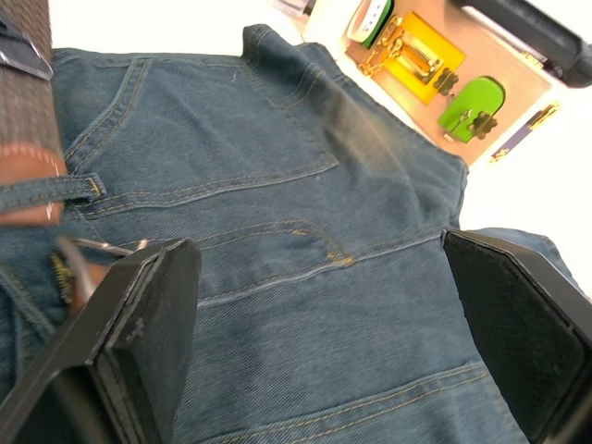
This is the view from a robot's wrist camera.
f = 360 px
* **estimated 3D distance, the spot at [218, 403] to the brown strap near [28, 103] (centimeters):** 16.3
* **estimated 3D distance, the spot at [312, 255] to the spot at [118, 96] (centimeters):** 16.7
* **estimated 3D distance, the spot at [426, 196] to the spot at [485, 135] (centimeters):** 19.3
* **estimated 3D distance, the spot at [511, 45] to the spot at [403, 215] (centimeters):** 30.8
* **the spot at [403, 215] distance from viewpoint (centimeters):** 30.5
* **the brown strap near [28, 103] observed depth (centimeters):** 17.2
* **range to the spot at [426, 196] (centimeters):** 34.6
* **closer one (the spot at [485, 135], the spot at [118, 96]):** spot at [118, 96]
